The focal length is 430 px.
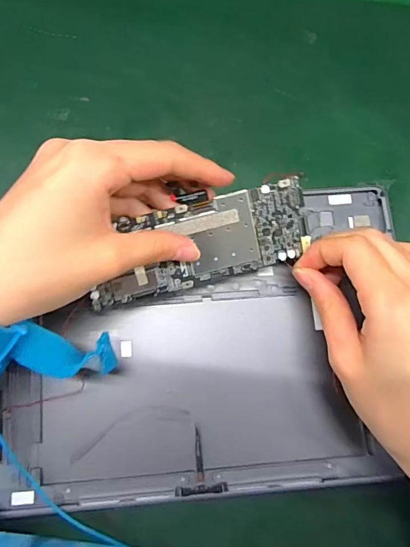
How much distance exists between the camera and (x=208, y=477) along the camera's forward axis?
9.48 inches

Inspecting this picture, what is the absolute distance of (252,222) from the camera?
231 mm

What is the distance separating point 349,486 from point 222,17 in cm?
32.7

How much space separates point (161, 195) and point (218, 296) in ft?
0.236

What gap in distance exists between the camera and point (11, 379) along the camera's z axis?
243mm

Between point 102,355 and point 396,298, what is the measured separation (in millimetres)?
139

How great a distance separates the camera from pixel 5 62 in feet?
0.998

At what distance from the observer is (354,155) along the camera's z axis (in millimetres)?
299

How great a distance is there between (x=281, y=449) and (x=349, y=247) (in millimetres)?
121

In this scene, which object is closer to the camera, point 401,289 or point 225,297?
point 401,289

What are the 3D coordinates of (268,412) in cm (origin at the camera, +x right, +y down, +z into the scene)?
(3.7, 8.0, 25.6)

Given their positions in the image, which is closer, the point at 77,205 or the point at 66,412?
the point at 77,205

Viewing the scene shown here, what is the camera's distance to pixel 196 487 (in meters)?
0.238

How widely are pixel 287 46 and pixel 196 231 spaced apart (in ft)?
0.601

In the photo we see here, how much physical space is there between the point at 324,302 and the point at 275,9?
0.239 metres

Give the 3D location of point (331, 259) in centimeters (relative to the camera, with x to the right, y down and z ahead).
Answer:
(6.4, -0.8, 22.0)

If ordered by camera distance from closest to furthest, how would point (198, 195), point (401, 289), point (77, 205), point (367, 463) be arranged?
point (77, 205) → point (401, 289) → point (198, 195) → point (367, 463)

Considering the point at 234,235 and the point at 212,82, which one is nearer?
the point at 234,235

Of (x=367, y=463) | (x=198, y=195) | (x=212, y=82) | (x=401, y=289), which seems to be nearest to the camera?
(x=401, y=289)

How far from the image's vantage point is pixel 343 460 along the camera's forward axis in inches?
9.67

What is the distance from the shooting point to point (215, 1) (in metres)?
0.318

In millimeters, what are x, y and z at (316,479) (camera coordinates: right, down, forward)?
(60, 110, 241)

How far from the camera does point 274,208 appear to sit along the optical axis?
23.2 cm
